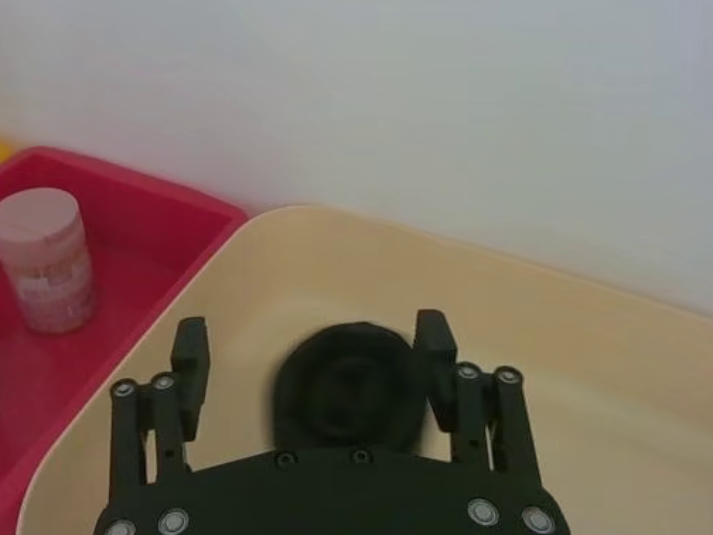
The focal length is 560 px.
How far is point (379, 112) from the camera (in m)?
0.298
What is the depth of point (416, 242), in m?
0.326
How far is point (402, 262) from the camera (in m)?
0.338
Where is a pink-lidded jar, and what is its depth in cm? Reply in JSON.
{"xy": [34, 227], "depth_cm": 30.6}
